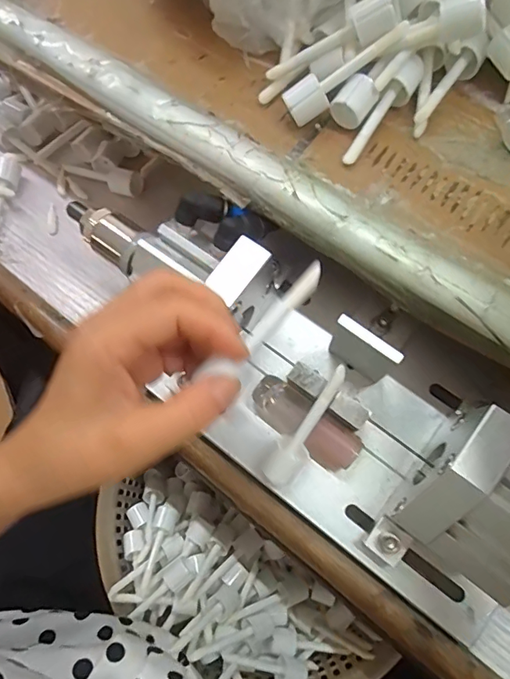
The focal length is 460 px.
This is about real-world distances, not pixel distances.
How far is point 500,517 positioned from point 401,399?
92mm

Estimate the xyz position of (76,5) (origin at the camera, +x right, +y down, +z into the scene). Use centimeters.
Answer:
(-12.8, -23.9, 33.0)

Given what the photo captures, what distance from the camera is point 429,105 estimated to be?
265 millimetres

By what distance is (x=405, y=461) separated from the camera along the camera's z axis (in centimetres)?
27.5

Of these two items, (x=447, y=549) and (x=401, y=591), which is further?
(x=401, y=591)

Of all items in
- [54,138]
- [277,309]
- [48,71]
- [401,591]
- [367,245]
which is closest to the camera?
[277,309]

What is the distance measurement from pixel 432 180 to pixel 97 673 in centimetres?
34.1

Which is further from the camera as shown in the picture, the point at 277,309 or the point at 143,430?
the point at 277,309

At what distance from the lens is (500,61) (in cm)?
26.5

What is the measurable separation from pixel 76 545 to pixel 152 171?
13.11 inches

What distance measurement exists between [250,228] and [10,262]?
0.710ft

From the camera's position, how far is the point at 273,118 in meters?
0.281

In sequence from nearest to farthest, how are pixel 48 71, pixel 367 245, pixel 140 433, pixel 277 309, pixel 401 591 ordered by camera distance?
pixel 140 433, pixel 277 309, pixel 367 245, pixel 401 591, pixel 48 71

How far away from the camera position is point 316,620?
1.348 feet

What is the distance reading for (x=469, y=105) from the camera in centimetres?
28.0

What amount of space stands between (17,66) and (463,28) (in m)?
0.280

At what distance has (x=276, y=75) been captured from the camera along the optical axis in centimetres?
27.8

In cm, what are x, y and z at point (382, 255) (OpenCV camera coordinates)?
(6.3, -4.2, 22.9)

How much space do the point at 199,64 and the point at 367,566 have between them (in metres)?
0.327

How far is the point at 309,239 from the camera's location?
249mm

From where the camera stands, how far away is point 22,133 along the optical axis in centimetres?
39.7

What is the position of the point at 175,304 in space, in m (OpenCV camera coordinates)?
(-0.033, -0.014, 0.189)
